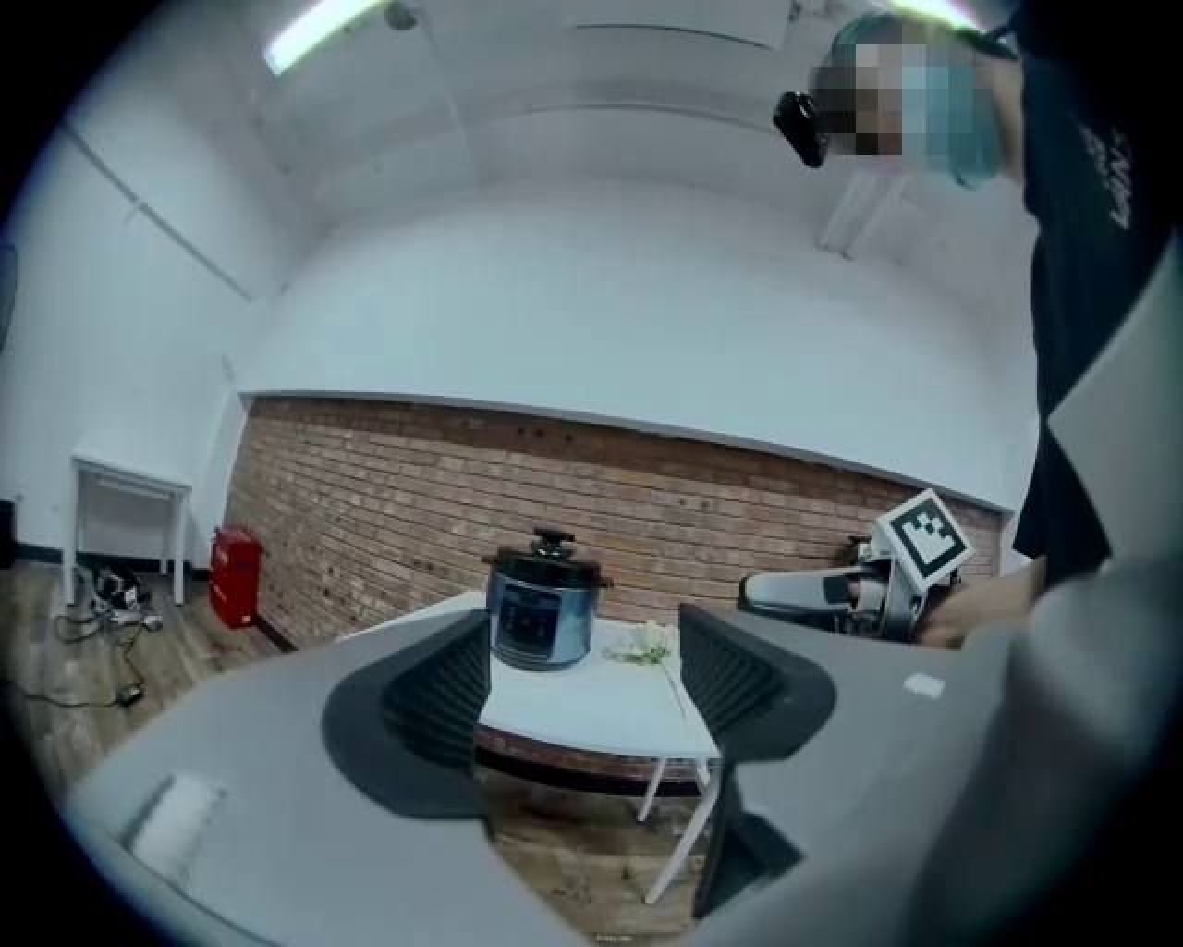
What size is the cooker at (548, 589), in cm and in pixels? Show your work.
Real span ≈ 29.3 cm
Edges: (546, 527), (551, 668)
Span in pixels = √((551 - 546)² + (668 - 527)²) = 141 px
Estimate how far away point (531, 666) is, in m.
0.472
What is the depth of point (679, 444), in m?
1.017
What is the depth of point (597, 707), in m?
0.395
